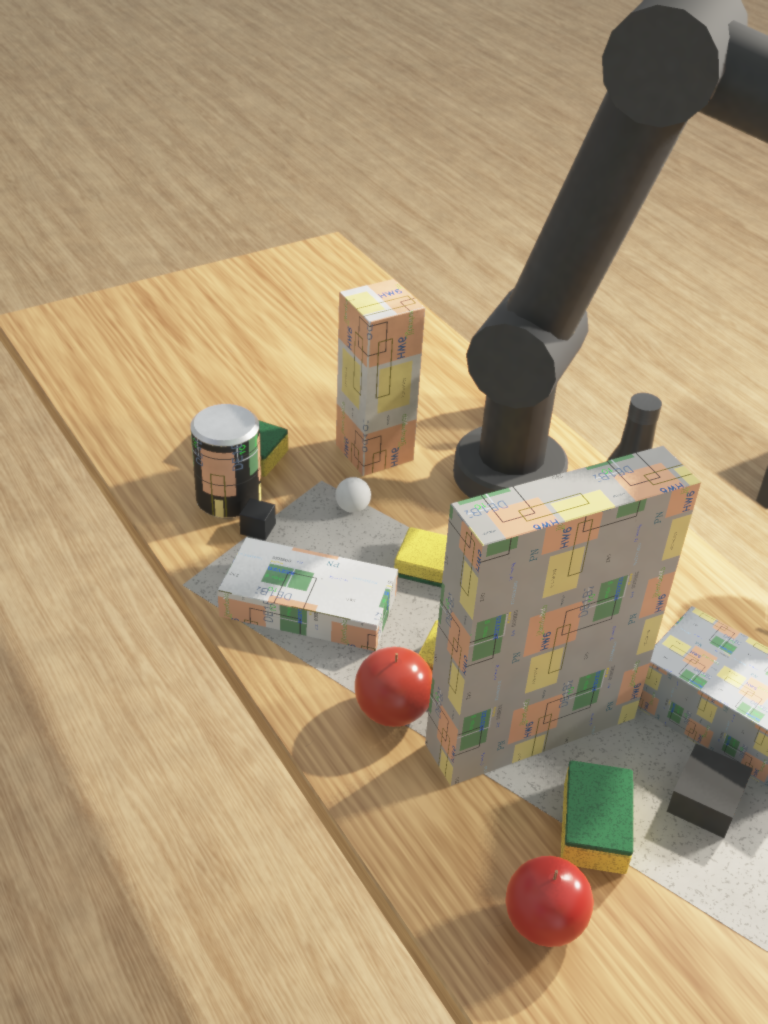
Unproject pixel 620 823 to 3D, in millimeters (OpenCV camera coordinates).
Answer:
(200, 263, 997)

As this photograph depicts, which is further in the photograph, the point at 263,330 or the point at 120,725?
the point at 120,725

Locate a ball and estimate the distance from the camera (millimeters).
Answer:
[353,495], 1311 millimeters

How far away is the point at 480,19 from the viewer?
16.035 ft

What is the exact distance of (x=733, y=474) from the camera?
2634mm

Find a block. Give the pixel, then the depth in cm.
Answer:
[709,790], 103.0 cm

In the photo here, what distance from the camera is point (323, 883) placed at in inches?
71.36

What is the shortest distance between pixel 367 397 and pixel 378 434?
59mm

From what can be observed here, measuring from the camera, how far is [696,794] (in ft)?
3.367

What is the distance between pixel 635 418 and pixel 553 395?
184mm

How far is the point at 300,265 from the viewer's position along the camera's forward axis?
1763mm

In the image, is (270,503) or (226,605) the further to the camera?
(270,503)

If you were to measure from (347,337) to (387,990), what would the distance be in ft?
3.136

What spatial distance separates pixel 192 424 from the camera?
127.2cm

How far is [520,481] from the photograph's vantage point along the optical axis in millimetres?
1340

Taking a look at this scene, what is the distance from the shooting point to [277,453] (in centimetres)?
139.0

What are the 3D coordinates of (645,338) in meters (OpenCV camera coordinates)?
(0.676, -0.449, 3.052)

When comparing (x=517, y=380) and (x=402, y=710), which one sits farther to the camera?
(x=517, y=380)

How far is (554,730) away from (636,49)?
0.597m
